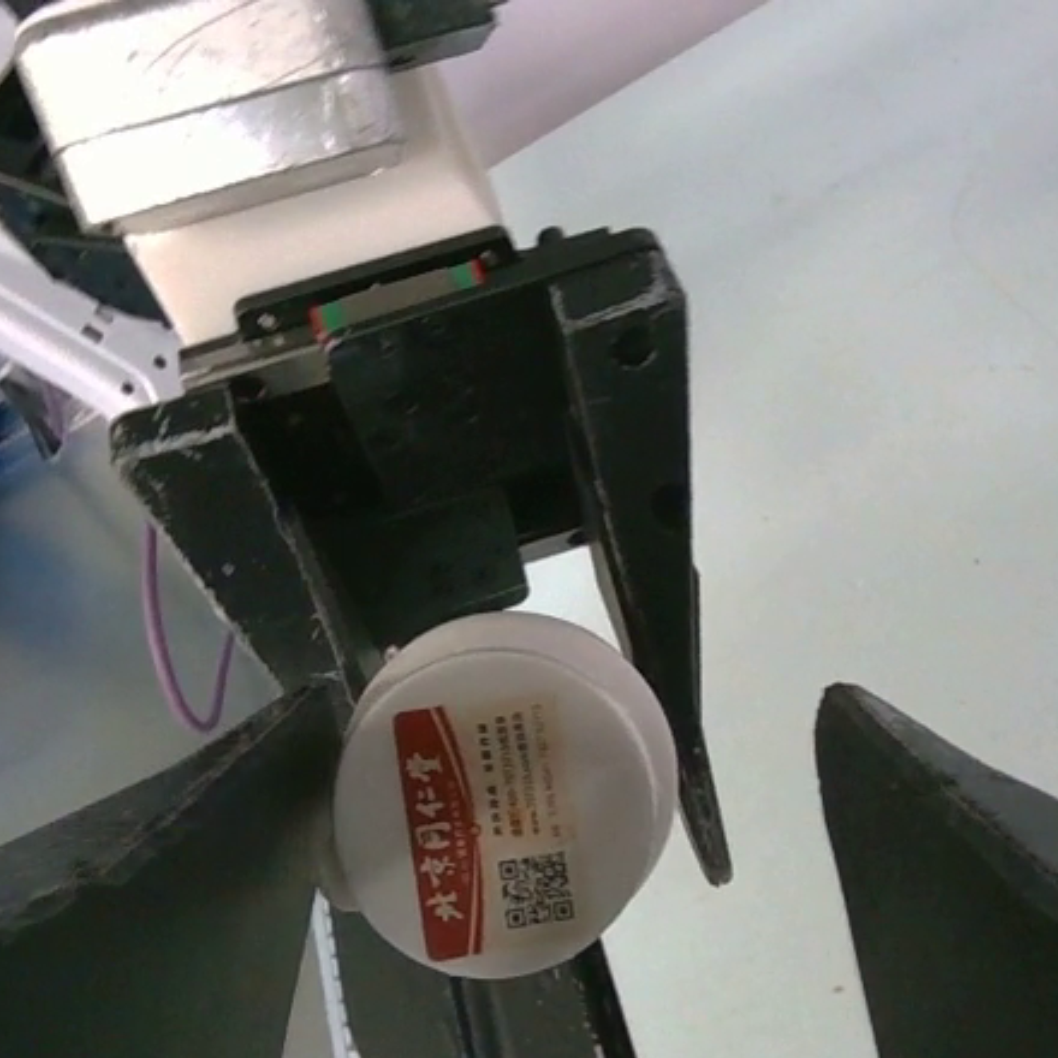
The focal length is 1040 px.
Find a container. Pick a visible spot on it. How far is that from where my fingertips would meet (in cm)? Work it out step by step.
Where the fingertips would meet: at (577, 701), depth ≈ 14.9 cm
Container: at (506, 794), depth ≈ 13.8 cm
Ahead = object depth − fingertip depth = 13.8 − 14.9 = -1.1 cm
Right of the fingertips ≈ -0.9 cm
Down from the fingertips ≈ 1.1 cm
Straight-line distance = √(ahead² + right² + down²) = √((-1.1)² + (-0.9)² + 1.1²) = 1.8 cm
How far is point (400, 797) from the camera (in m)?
0.136
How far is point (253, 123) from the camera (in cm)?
12.5
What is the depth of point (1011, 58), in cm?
58.3
